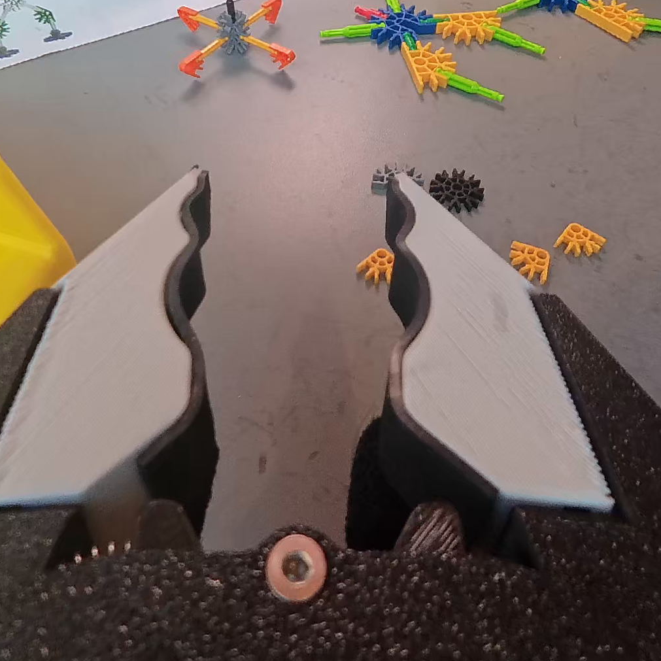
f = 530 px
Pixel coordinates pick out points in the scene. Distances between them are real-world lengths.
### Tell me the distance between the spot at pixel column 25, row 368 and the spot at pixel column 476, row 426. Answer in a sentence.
The 3D distance between the spot at pixel column 25, row 368 and the spot at pixel column 476, row 426 comes to 6.5 centimetres.

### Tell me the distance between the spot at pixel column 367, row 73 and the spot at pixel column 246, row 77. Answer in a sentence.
The 3D distance between the spot at pixel column 367, row 73 and the spot at pixel column 246, row 77 comes to 6.5 centimetres.

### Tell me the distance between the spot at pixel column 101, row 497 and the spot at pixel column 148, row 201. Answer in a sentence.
The 3D distance between the spot at pixel column 101, row 497 and the spot at pixel column 148, row 201 comes to 18.2 centimetres.

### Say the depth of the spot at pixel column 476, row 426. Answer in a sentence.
The estimated depth of the spot at pixel column 476, row 426 from the camera is 7.5 centimetres.

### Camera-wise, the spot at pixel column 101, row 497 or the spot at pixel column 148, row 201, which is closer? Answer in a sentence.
Weighing the spot at pixel column 101, row 497 against the spot at pixel column 148, row 201 for camera distance, the nearer is the spot at pixel column 101, row 497.

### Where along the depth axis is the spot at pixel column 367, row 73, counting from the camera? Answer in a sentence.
The distance from the camera to the spot at pixel column 367, row 73 is 26.3 centimetres.

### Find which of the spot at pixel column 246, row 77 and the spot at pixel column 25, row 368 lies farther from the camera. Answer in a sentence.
Of the spot at pixel column 246, row 77 and the spot at pixel column 25, row 368, the camera is farther from the spot at pixel column 246, row 77.

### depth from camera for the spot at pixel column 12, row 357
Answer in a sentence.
Seen from the camera, the spot at pixel column 12, row 357 lies at a depth of 8.0 centimetres.

